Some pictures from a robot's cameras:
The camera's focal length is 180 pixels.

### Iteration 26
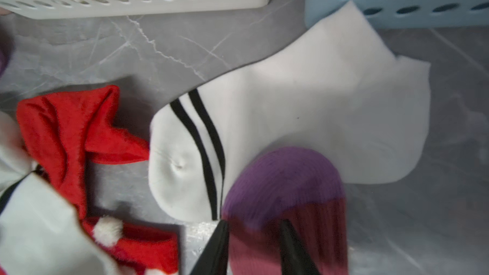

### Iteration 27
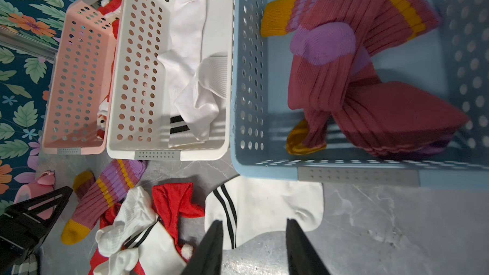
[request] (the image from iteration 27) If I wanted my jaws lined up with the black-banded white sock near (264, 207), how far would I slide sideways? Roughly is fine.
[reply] 2 cm to the right
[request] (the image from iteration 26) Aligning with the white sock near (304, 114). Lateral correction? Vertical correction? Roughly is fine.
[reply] 3 cm to the right; 4 cm up
